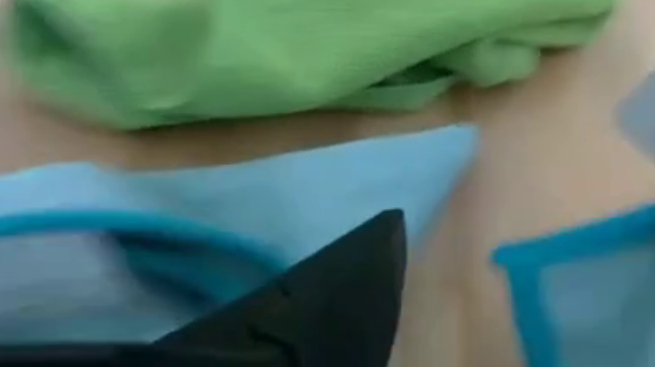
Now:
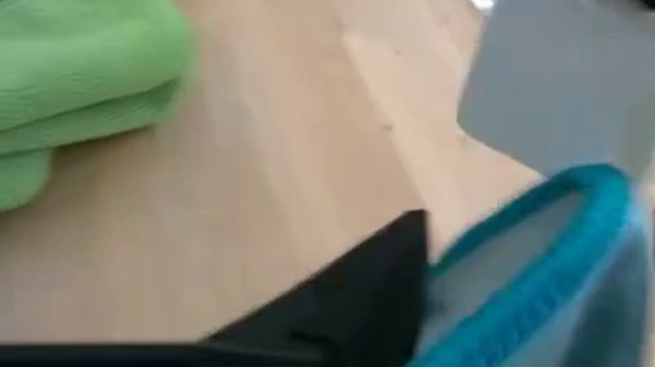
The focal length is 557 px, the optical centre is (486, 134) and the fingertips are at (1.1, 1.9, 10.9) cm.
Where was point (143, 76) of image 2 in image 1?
[590, 4]
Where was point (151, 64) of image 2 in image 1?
out of view
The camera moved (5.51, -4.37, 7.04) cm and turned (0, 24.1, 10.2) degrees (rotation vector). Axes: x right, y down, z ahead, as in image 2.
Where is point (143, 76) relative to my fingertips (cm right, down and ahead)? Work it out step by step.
Same point in image 1: (590, 4)
Lens distortion: small
Without the rotation = (590, 4) rotated by (0, -24.1, -10.2) degrees = (328, 6)
Parallax in x = 328 − 143 = 185 px
Pixels from centre = 328 − 486 = -158 px
Depth = (focal length × move right − pixels from centre × move ahead) ÷ parallax = (557 × 5.51 − (-158) × 7.04) ÷ 185 = (3069.07 − (-1112.32)) ÷ 185 = 4181.39 ÷ 185 = 22.6 cm
Right of the camera ≈ -14.1 cm
Down from the camera ≈ -2.4 cm
Offset = (right, down, depth) − fingertips = (-14.1, -2.4, 22.6) − (1.1, 1.9, 10.9) = (-15.2, -4.3, 11.7) cm
Between the fingers? no
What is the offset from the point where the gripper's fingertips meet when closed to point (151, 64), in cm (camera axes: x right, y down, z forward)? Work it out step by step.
Same point in image 1: out of view, so can't triangulate
Depth ≈ 22.9 cm
Right of the camera = (x − centre x) × depth ÷ focal length = (151 − 486) × 22.9 ÷ 557 = -13.8 cm
Down from the camera = (y − centre y) × depth ÷ focal length = (64 − 134) × 22.9 ÷ 557 = -2.9 cm
Offset = (right, down, depth) − fingertips = (-13.8, -2.9, 22.9) − (1.1, 1.9, 10.9) = (-14.9, -4.8, 12.0) cm
Between the fingers? no
